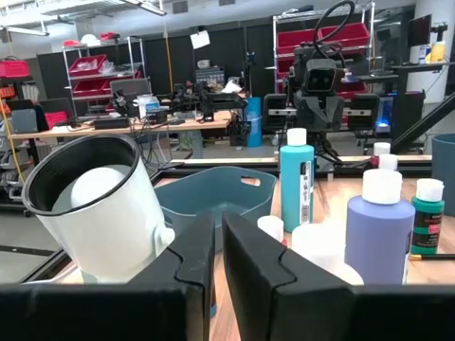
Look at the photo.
<question>Could you check whether the gripper is right or left of the blue bottle at (296, 156) in this image?</question>
<answer>left</answer>
<question>Which side of the image would the blue bottle at (296, 156) move toward on its way to the teal bottle at (428, 204), the left or the right?</question>
<answer>right</answer>
